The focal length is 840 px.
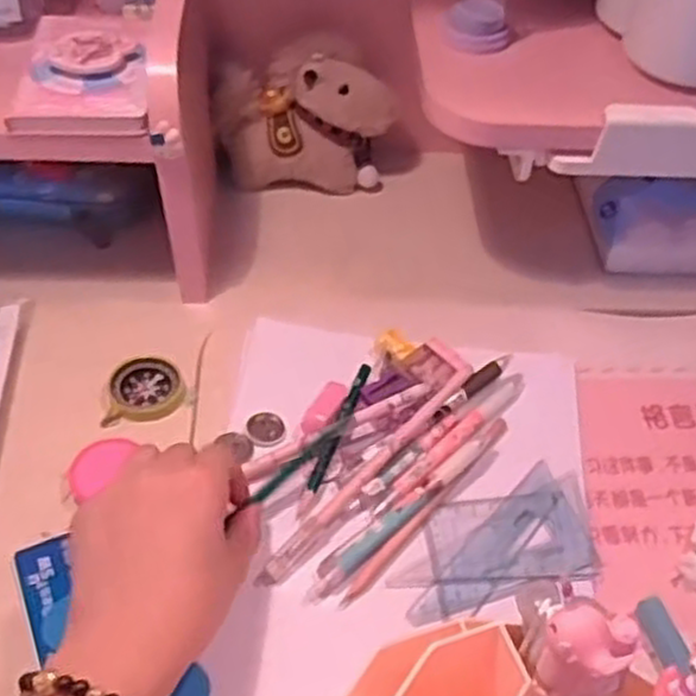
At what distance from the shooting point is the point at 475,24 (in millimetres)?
529

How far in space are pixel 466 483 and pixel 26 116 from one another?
316 millimetres

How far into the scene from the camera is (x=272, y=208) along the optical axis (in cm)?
63.7

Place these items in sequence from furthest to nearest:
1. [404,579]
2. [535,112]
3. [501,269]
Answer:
[501,269] > [535,112] > [404,579]

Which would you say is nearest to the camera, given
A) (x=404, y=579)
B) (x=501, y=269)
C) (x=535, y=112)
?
(x=404, y=579)

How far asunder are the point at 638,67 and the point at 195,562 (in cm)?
39.9

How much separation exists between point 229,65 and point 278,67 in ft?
0.119

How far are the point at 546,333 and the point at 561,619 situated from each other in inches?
13.76

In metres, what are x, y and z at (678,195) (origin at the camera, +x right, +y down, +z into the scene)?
(0.232, -0.106, 0.583)

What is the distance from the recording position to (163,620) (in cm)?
33.9

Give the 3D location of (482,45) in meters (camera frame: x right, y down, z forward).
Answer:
(0.085, -0.187, 0.531)

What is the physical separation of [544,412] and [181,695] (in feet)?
0.877

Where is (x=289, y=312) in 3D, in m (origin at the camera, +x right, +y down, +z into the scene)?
(-0.038, -0.022, 0.558)

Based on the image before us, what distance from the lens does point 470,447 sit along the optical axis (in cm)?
47.8

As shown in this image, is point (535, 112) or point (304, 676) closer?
point (304, 676)

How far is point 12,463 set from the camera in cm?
49.1

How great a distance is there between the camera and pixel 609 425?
516mm

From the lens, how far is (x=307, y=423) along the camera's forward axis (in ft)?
1.618

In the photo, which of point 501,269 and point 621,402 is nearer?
point 621,402

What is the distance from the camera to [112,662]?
321 millimetres

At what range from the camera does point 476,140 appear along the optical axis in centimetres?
49.9

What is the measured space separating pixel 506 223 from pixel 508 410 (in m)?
0.188

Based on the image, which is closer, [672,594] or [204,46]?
[672,594]
